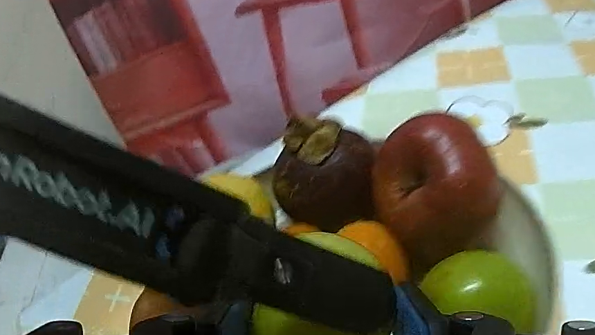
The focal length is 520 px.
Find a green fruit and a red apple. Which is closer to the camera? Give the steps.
Green fruit: pixel (469, 280), depth: about 17.7 cm
Red apple: pixel (434, 177), depth: about 20.7 cm
Depths: 17.7 < 20.7
Closer: green fruit
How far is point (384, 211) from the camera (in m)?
0.221
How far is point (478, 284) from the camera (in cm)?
17.5
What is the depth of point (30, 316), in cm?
28.8
